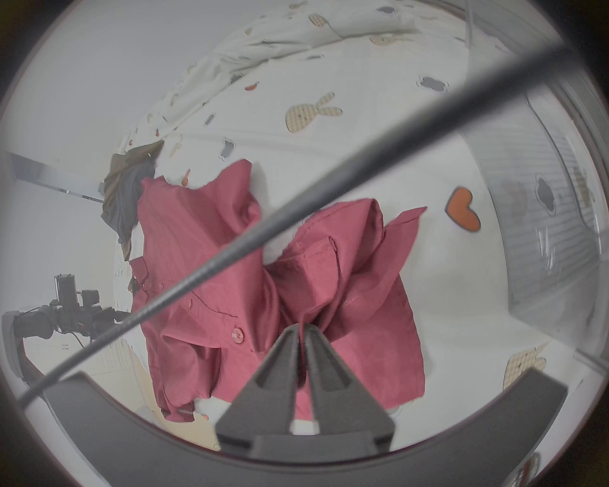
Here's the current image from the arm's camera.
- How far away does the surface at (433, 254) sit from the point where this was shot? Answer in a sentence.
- From the lens, the surface at (433, 254) is about 0.117 meters away.
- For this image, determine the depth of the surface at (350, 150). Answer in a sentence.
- The scene depth at the surface at (350, 150) is 0.162 meters.
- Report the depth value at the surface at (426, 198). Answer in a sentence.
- The surface at (426, 198) is at a depth of 0.125 meters.
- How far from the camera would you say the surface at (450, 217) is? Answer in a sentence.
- Looking through the camera, the surface at (450, 217) is about 0.114 meters away.
